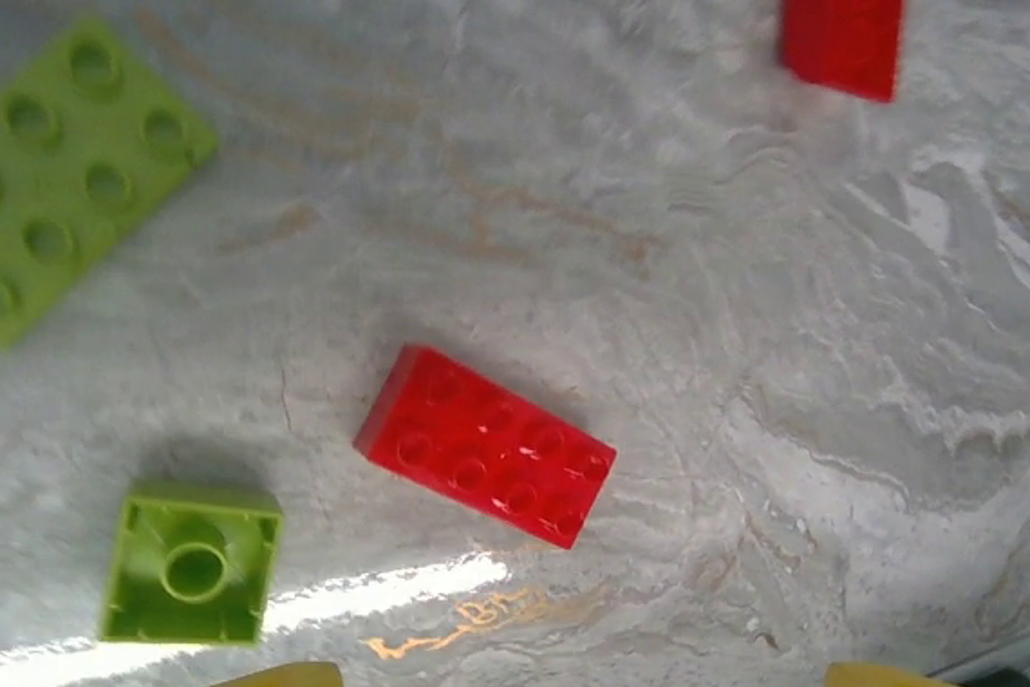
Q: Suppose the lime plate @ <76, 172> gets flicked horizontally so it crosses the whole picture before leaving. Does it go left or right?
Options: right | left
A: right
Q: For someone opposite the camera, to bring the small lime brick @ <190, 566> closer to the red two-by-four brick @ <486, 447>, should I say move it to your left or right?
Options: left | right
A: left
Q: Would tapping the lime plate @ <76, 172> from the right move it closer to the middle of the image?
Options: no | yes
A: no
Q: Between the red two-by-four brick @ <486, 447> and the small lime brick @ <190, 566>, which would max() with key set to pixel x return, the small lime brick @ <190, 566> or the red two-by-four brick @ <486, 447>?
Options: the red two-by-four brick | the small lime brick
A: the red two-by-four brick
